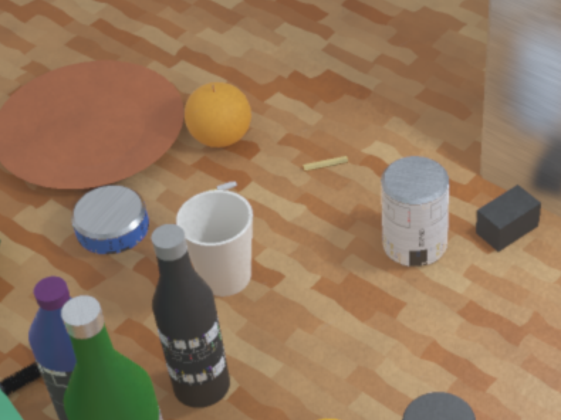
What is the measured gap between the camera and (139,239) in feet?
4.670

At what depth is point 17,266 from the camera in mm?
1422

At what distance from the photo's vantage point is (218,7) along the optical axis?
5.682 ft

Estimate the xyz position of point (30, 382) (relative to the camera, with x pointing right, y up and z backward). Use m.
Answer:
(-0.259, -0.180, -1.291)

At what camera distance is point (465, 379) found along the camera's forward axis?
1257mm

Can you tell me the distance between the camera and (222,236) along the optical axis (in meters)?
1.378

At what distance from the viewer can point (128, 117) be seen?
158.0 cm

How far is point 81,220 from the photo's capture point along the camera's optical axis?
1.415 meters

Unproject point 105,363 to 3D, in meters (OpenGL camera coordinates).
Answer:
(-0.142, -0.126, -1.005)

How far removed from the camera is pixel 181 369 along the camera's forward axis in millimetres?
1218

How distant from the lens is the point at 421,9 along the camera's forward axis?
5.563 feet
